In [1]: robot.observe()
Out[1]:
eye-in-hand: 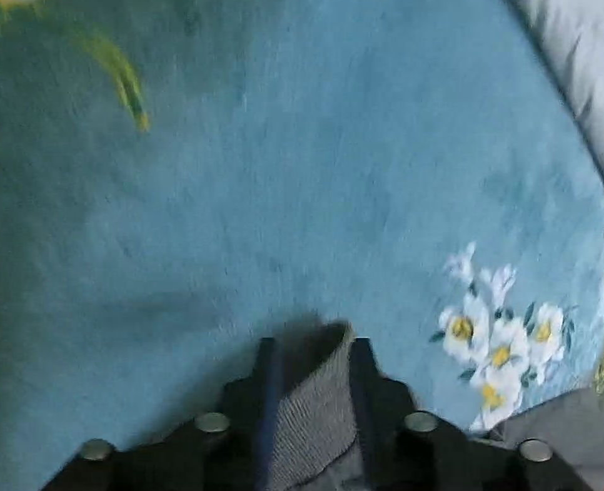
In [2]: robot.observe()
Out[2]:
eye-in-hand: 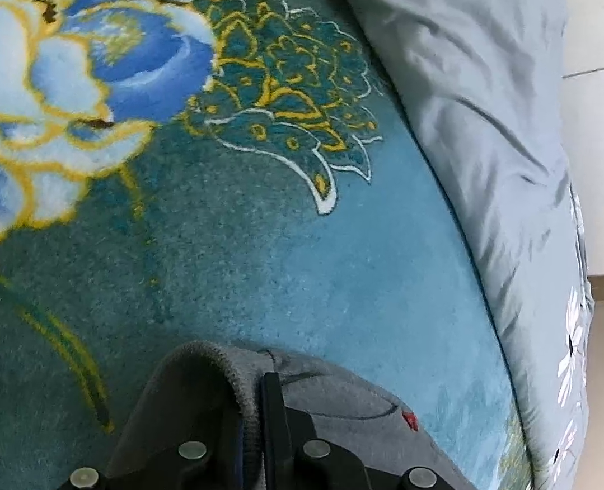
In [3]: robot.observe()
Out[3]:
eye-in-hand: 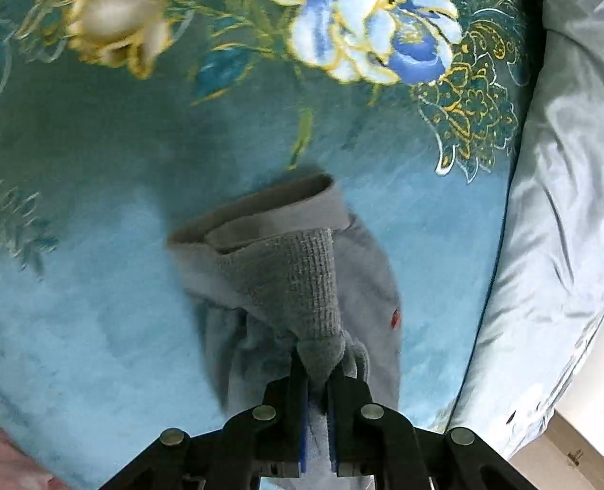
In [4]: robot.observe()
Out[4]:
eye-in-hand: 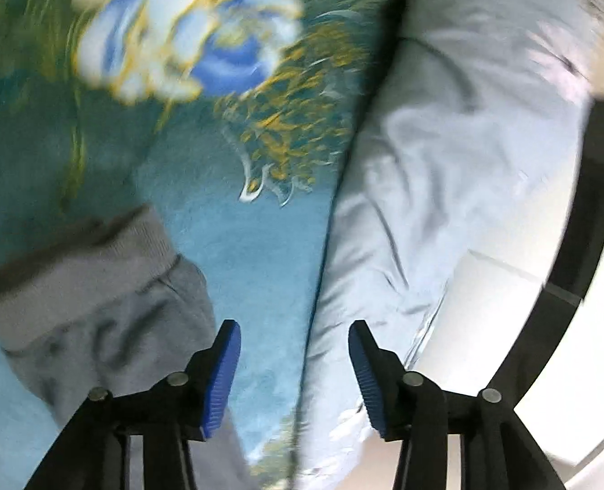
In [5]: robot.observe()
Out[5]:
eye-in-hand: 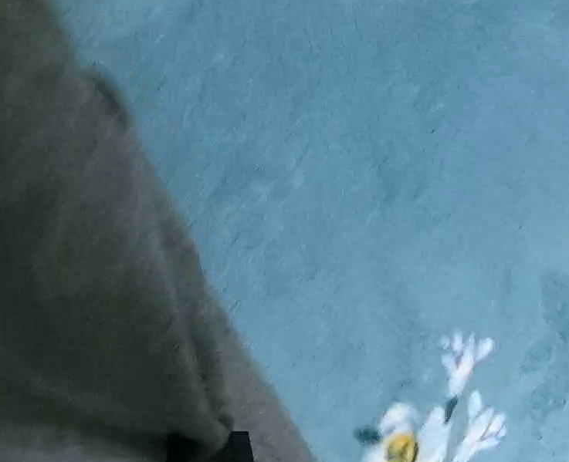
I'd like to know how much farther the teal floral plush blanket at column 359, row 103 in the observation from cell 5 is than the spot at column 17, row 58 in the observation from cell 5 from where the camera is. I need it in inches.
1.7 in
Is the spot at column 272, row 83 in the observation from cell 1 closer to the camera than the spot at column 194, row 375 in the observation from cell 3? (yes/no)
Yes
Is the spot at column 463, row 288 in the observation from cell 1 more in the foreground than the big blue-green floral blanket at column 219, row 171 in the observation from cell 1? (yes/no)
No
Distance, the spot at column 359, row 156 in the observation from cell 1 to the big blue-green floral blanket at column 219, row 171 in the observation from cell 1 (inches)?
3.2 in
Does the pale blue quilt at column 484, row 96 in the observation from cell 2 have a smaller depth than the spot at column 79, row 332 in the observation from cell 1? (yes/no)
No
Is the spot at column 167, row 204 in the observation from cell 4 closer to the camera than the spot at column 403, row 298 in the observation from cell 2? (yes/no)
Yes
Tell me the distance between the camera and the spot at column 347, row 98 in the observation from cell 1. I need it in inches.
8.0 in
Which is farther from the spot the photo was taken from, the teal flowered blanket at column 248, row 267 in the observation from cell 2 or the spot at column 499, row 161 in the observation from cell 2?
The spot at column 499, row 161 in the observation from cell 2
